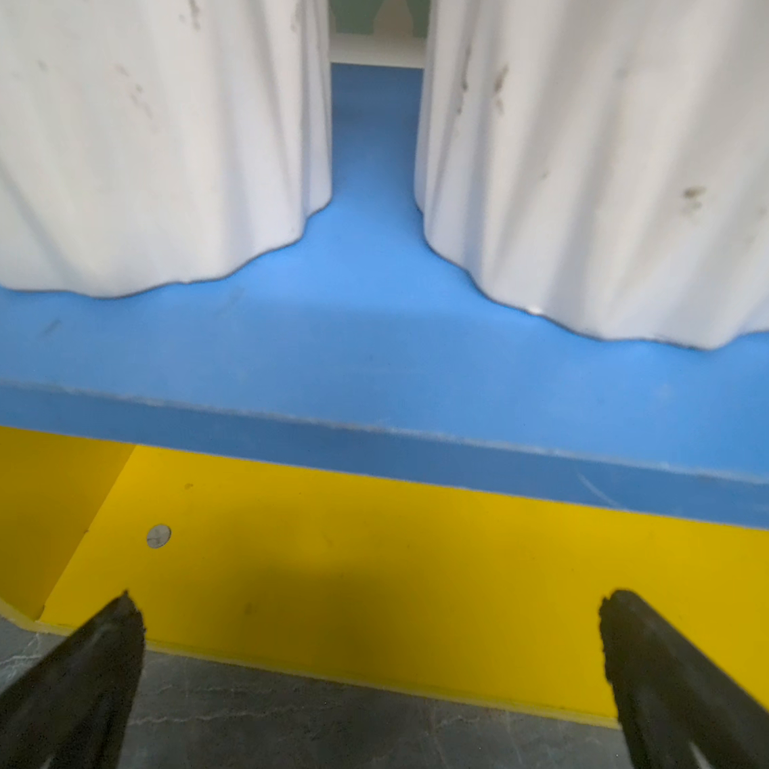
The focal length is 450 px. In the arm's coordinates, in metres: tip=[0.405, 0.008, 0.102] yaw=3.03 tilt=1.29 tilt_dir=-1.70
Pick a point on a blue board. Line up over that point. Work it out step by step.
Blue board: pixel (345, 367)
Where the gripper would land: (361, 729)
Gap right in the image ~ -0.006 m
Gap up in the image ~ 0.023 m
Image right, in the arm's axes = (cos(yaw), sin(yaw)) = (cos(3.03), sin(3.03)) = (-0.994, 0.111)
Image up, in the arm's axes = (-sin(yaw), cos(yaw)) = (-0.111, -0.994)
Move = gap right * image right + gap up * image up = -0.006 * (-0.994, 0.111) + 0.023 * (-0.111, -0.994) = (0.003, -0.024) m
New position = tip + move = (0.405, 0.008) + (0.003, -0.024) = (0.408, -0.016) m
Length of the move = sqrt(0.003**2 + (-0.024)**2) = 0.024 m
Lined up before the move (within 0.02 m)? 0.024 >= 0.02, so no
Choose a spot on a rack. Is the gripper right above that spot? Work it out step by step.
Rack: pixel (416, 572)
Where the gripper would land: (361, 729)
Gap right in the image ~ 0.022 m
Gap up in the image ~ 0.048 m
Image right, in the arm's axes = (cos(yaw), sin(yaw)) = (cos(3.03), sin(3.03)) = (-0.994, 0.111)
Image up, in the arm's axes = (-sin(yaw), cos(yaw)) = (-0.111, -0.994)
Move = gap right * image right + gap up * image up = 0.022 * (-0.994, 0.111) + 0.048 * (-0.111, -0.994) = (-0.027, -0.045) m
New position = tip + move = (0.405, 0.008) + (-0.027, -0.045) = (0.378, -0.037) m
Length of the move = sqrt((-0.027)**2 + (-0.045)**2) = 0.052 m
Lined up (within 0.02 m)? 0.052 >= 0.02, so no
